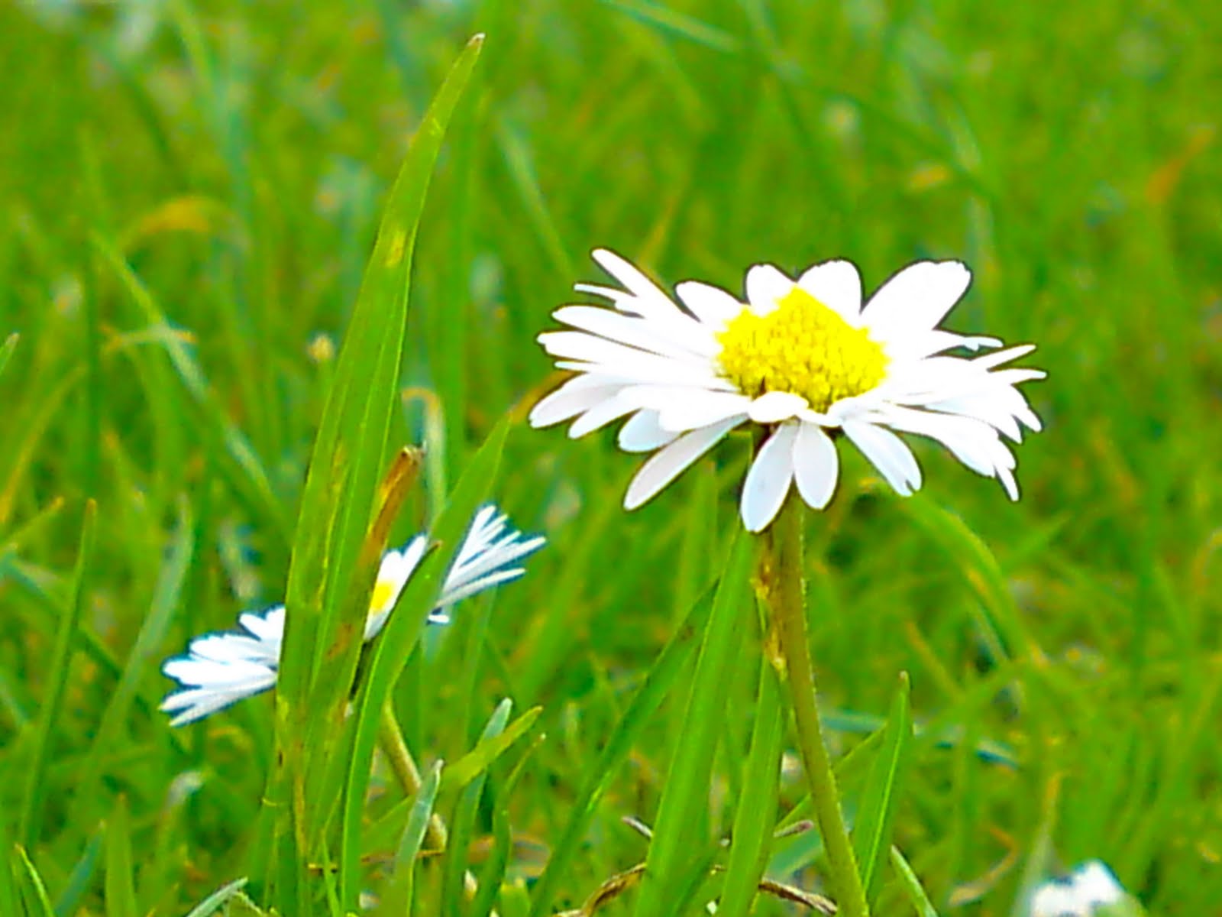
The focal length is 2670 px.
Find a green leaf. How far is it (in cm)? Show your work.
Position in the image: (55, 684)
Edges: (26, 845), (92, 500)
Size in the image = sqrt((92 - 26)**2 + (845 - 500)**2) = 351 px
Actual size ~ 1.9 cm
Depth = focal length * actual size / size in the image = 2670 * 1.9 / 351 = 14.5 cm
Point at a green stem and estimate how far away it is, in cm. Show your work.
Position in the image: (415, 782)
Edges: (383, 707), (468, 898)
Size in the image = sqrt((468 - 383)**2 + (898 - 707)**2) = 209 px
Actual size ~ 1.1 cm
Depth = focal length * actual size / size in the image = 2670 * 1.1 / 209 = 14.1 cm
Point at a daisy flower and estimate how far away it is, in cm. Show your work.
Position in the image: (787, 378)
Edges: (556, 364), (1044, 374)
Size in the image = sqrt((1044 - 556)**2 + (374 - 364)**2) = 488 px
Actual size ~ 2.3 cm
Depth = focal length * actual size / size in the image = 2670 * 2.3 / 488 = 12.6 cm
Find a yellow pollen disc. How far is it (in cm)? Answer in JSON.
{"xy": [800, 352], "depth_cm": 12.6}
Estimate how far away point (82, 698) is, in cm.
18.6
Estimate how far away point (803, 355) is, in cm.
12.6
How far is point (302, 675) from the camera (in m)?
0.132
